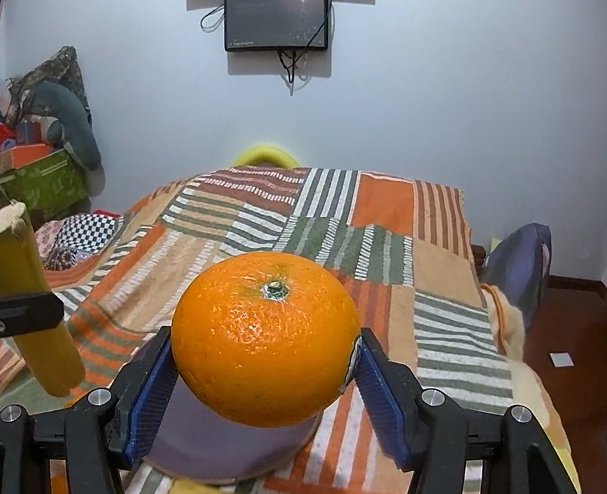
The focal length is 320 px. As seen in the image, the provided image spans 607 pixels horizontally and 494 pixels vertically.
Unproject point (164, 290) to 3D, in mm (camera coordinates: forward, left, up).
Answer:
(410, 189, -60)

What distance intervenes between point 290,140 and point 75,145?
1.028 meters

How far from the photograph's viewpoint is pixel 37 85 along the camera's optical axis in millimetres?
1007

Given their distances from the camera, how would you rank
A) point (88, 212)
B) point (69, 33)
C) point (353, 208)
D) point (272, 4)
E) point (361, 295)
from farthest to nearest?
point (88, 212)
point (69, 33)
point (272, 4)
point (353, 208)
point (361, 295)

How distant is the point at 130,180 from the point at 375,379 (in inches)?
64.54

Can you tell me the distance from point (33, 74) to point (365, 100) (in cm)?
158.3

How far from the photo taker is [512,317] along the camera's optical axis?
1.378 ft

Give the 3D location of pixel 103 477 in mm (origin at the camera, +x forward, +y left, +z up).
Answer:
(41, 37, -45)

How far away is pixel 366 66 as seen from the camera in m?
1.092

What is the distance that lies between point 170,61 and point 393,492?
1.502 m

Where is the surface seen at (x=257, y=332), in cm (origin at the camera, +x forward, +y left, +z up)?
(8.3, 1.2, -2.3)

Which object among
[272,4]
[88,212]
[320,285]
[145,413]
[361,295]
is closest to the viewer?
[145,413]

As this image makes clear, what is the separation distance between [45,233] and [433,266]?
3.604ft

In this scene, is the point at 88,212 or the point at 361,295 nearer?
the point at 361,295

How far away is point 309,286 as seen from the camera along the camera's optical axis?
0.095 metres

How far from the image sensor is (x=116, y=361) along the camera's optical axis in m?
0.291

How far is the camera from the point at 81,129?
3.906 feet

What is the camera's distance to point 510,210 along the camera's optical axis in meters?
1.291

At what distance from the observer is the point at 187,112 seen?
1.243 m

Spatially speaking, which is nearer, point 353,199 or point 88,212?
point 353,199

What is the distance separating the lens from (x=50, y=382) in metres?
0.129

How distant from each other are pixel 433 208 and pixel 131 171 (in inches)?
54.59

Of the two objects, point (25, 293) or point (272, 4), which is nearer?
point (25, 293)
